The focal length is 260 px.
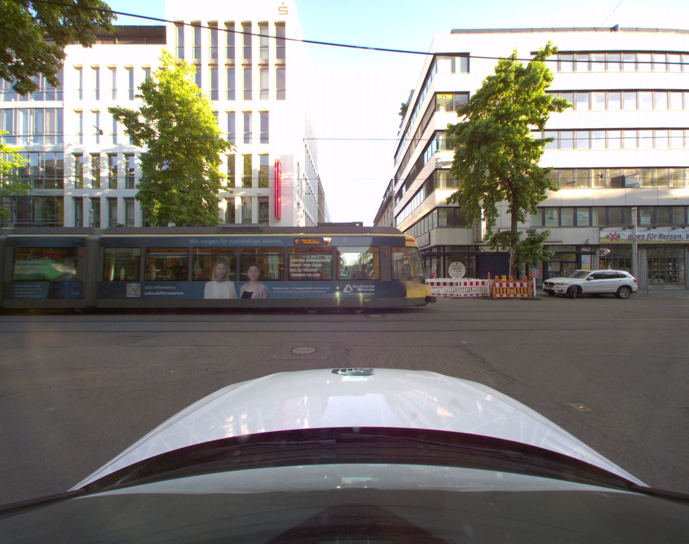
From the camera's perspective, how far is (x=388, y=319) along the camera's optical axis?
836 centimetres

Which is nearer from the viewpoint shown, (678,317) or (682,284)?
(678,317)

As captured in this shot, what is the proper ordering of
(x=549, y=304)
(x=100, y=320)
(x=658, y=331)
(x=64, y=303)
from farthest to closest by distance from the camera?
1. (x=549, y=304)
2. (x=64, y=303)
3. (x=100, y=320)
4. (x=658, y=331)

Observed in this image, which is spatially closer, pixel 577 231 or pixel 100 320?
pixel 100 320

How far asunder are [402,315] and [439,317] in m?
1.26

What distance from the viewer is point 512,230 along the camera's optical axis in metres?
16.6

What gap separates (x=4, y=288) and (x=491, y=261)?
1063 inches

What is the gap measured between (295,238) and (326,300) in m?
2.54

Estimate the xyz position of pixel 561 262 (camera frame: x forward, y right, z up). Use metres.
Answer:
(20.86, 17.17, 0.61)

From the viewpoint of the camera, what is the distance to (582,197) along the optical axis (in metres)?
20.5

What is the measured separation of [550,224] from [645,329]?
58.1 ft

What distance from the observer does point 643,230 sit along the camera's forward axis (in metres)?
20.4

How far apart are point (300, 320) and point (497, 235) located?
14.6 meters

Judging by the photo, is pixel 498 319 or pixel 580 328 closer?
pixel 580 328

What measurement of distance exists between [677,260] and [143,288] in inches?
1427

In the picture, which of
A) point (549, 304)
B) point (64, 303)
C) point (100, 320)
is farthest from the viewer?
point (549, 304)

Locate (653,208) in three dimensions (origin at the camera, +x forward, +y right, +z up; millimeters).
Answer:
(20632, 24374, 4911)

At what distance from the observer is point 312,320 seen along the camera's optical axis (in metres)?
8.39

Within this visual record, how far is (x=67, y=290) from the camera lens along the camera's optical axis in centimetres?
961

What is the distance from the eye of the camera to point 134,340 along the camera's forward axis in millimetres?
6046

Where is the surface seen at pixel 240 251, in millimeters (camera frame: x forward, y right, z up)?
(9786, -4110, 712)

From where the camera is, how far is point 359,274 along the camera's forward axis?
31.4 ft

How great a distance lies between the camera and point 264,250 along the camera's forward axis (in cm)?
1183
